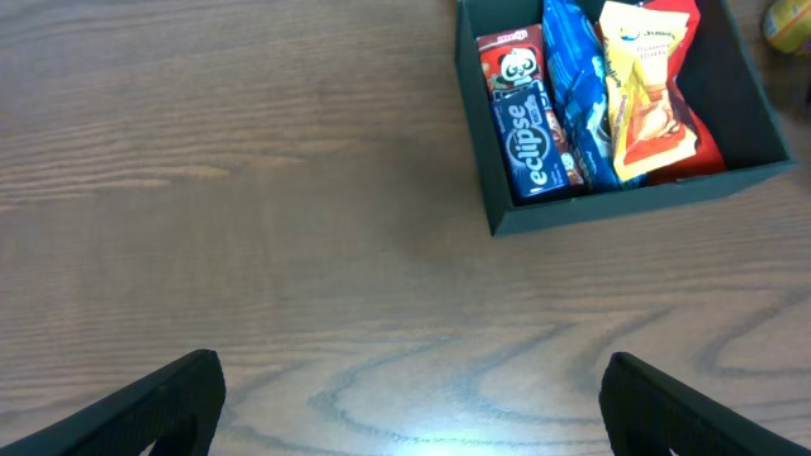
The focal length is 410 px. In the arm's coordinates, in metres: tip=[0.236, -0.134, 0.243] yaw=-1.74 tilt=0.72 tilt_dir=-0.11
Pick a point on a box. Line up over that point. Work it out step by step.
Box: pixel (719, 84)
Going straight down, the gripper lands at: (423, 349)
Offset right in the image ≈ 0.238 m
Offset up in the image ≈ 0.206 m
Image right, in the arm's axes = (cos(yaw), sin(yaw)) = (cos(-1.74), sin(-1.74)) = (-0.168, -0.986)
Image up, in the arm's axes = (-sin(yaw), cos(yaw)) = (0.986, -0.168)
Move = offset right × image right + offset up × image up = 0.238 × (-0.168, -0.986) + 0.206 × (0.986, -0.168) = (0.163, -0.269) m
New position = tip + move = (0.236, -0.134) + (0.163, -0.269) = (0.399, -0.403) m
Distance to move = √(0.163² + (-0.269)²) = 0.315 m
Already lined up (within 0.02 m)? 0.315 ≥ 0.02, so no
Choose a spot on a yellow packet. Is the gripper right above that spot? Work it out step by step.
Yellow packet: pixel (654, 138)
Going straight down, the gripper lands at: (423, 349)
Offset right in the image ≈ 0.160 m
Offset up in the image ≈ 0.142 m
Image right, in the arm's axes = (cos(yaw), sin(yaw)) = (cos(-1.74), sin(-1.74)) = (-0.168, -0.986)
Image up, in the arm's axes = (-sin(yaw), cos(yaw)) = (0.986, -0.168)
Move = offset right × image right + offset up × image up = 0.160 × (-0.168, -0.986) + 0.142 × (0.986, -0.168) = (0.113, -0.182) m
New position = tip + move = (0.236, -0.134) + (0.113, -0.182) = (0.349, -0.316) m
Distance to move = √(0.113² + (-0.182)²) = 0.214 m
Lined up (within 0.02 m)? 0.214 ≥ 0.02, so no
